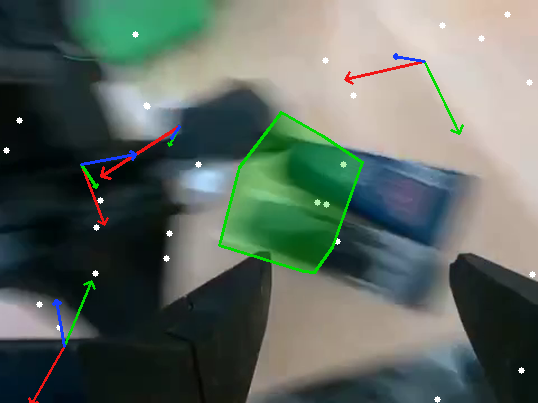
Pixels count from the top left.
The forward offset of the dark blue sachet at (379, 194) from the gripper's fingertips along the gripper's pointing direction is 7.7cm.
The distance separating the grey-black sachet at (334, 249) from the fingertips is 7.8cm.
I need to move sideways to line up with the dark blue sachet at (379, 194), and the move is 1.7cm to the right.
